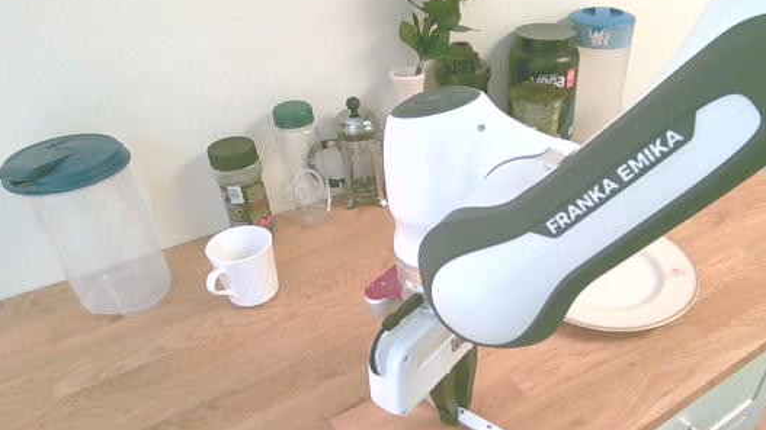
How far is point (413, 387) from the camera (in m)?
0.486
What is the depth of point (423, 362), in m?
0.490
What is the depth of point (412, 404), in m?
0.493
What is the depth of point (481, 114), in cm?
40.2
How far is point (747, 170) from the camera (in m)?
0.265
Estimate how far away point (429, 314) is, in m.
0.488
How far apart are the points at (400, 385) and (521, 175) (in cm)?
20.5
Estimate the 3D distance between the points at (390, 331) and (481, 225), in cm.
16.6
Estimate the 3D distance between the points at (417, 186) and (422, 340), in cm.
13.4
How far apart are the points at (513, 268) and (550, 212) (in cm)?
3.9
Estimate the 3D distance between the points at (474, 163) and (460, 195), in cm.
2.6
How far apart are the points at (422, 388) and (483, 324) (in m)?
0.182
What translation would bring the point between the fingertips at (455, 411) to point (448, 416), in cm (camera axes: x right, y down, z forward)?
-0.7, -0.1, -2.2
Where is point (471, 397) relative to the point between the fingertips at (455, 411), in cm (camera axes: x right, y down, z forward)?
1.7, -1.7, -0.4
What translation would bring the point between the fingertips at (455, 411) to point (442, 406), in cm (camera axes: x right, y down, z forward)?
-1.3, -1.4, -3.0
